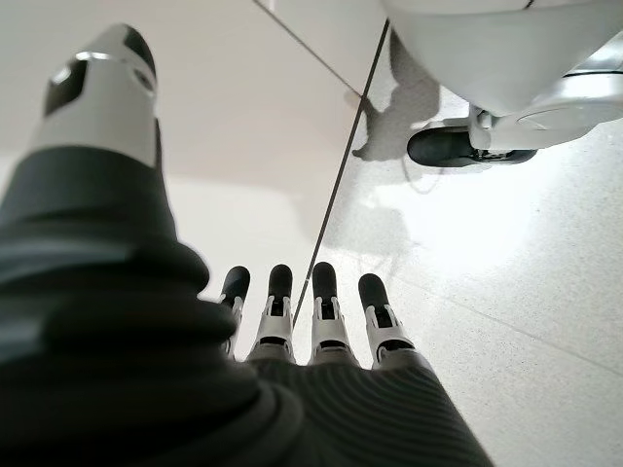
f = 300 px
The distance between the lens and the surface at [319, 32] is 332 mm.
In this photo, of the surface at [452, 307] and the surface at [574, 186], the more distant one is the surface at [452, 307].
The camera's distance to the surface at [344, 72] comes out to 420 mm.
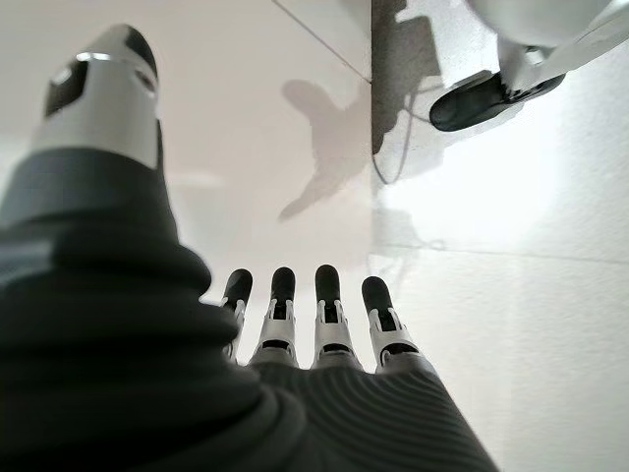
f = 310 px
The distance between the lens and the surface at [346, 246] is 454 mm.
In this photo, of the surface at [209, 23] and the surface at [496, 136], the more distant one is the surface at [496, 136].
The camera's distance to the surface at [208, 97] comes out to 177 mm.
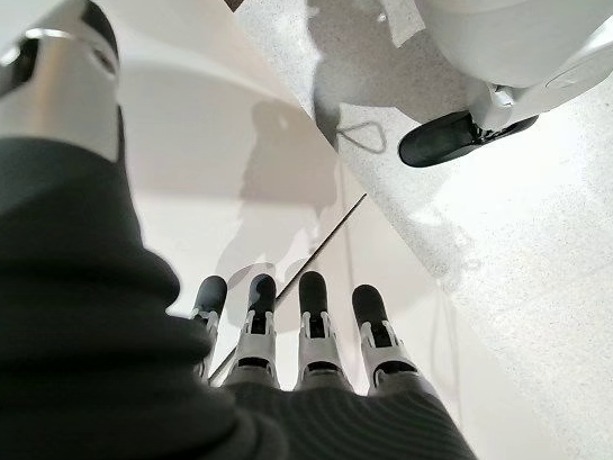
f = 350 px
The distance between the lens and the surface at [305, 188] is 334 mm.
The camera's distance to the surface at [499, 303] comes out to 606 mm.
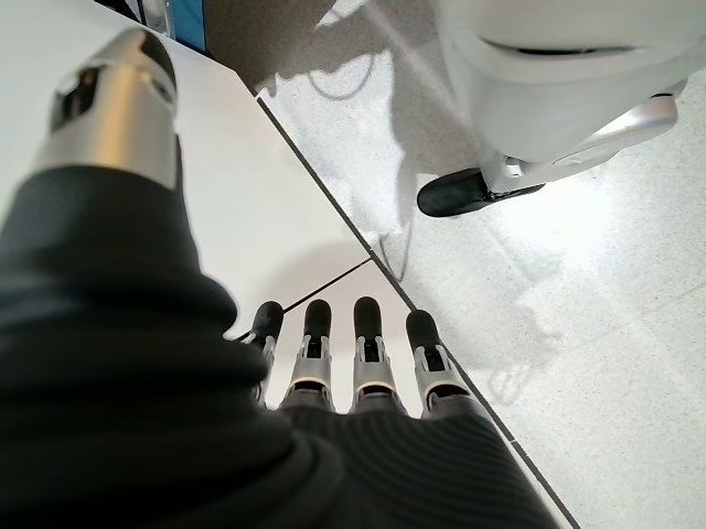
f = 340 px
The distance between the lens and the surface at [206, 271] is 244 mm.
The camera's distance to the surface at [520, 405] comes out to 561 mm.
